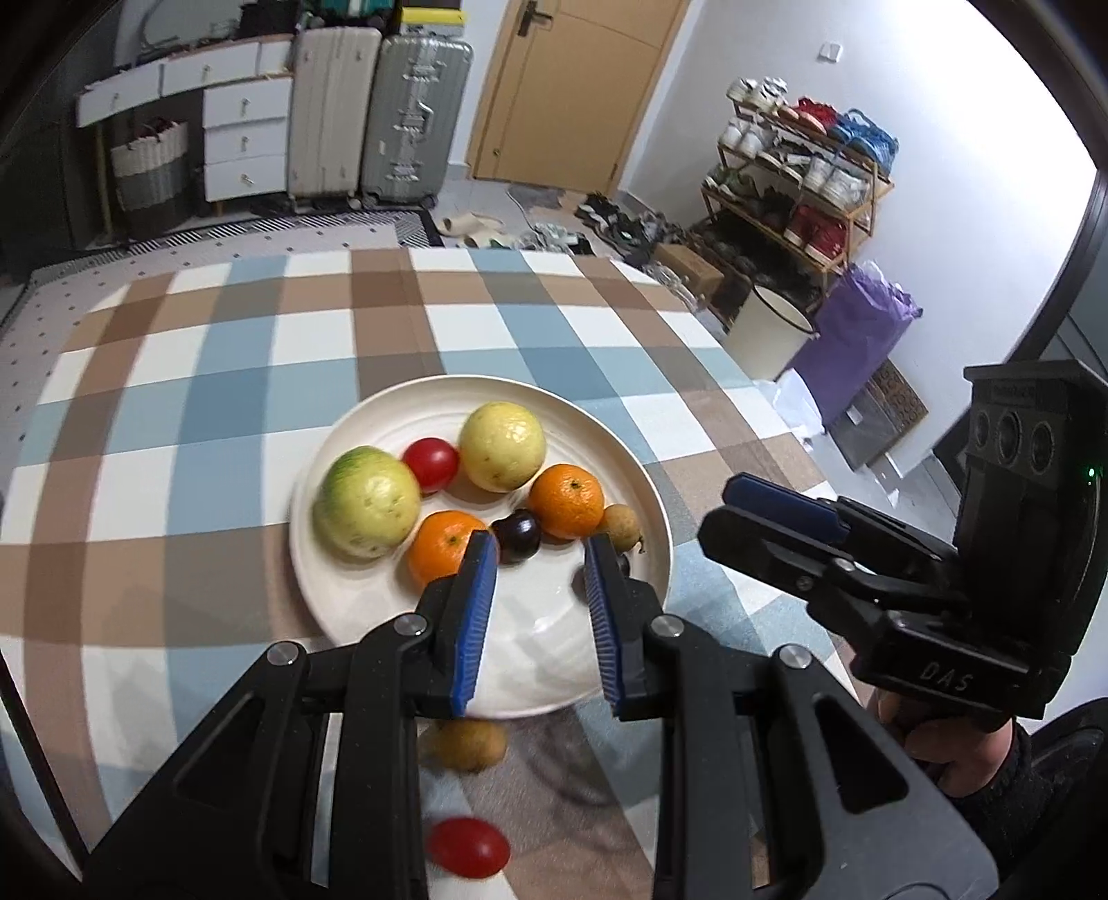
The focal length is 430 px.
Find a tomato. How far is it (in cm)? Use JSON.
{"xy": [433, 460], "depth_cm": 21.7}
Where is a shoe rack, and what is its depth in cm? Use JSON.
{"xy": [859, 220], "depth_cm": 102.4}
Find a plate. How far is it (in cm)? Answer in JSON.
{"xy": [540, 654], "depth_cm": 18.9}
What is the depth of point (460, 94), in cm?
120.8
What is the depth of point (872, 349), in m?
1.015
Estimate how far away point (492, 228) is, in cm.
147.0
